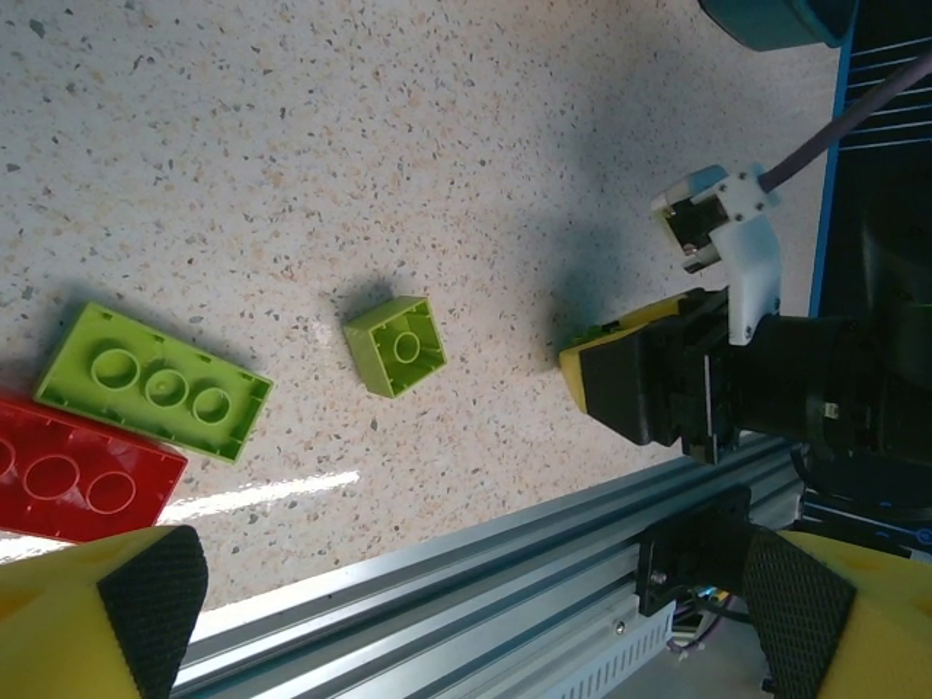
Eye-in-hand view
Question: If a tape measure were stretched from the light green lego at pixel column 396, row 345 to the red lego at pixel column 82, row 479, which way would it unroll in the image, right or left?
Answer: left

Question: Does moving the red lego at pixel column 82, row 479 a short way to the right in the image take it farther from the light green lego at pixel column 396, row 345?
Answer: no

Question: Sweeping upward from the bottom border of the picture, would the red lego at pixel column 82, row 479 be reached after the light green lego at pixel column 396, row 345?
Answer: no

